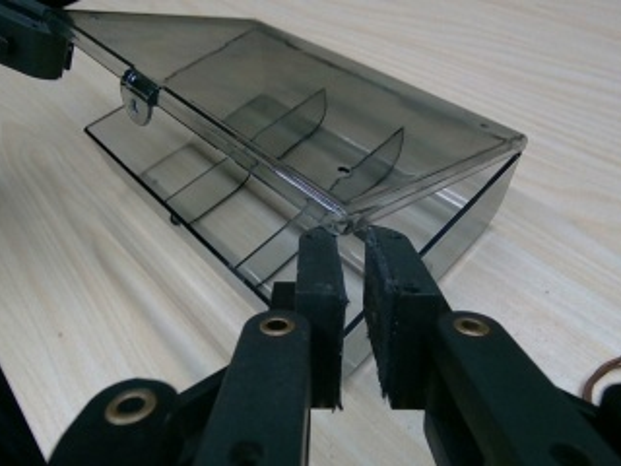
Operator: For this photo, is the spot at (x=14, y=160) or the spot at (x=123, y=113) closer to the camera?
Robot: the spot at (x=123, y=113)
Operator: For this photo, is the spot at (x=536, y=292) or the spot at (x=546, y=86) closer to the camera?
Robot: the spot at (x=536, y=292)
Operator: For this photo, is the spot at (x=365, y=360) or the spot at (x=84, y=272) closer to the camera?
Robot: the spot at (x=365, y=360)
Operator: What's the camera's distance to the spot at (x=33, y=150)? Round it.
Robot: 29 centimetres
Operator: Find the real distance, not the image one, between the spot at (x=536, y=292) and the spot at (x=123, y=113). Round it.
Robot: 23 centimetres
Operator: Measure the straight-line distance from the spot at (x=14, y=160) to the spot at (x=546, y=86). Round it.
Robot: 36 centimetres
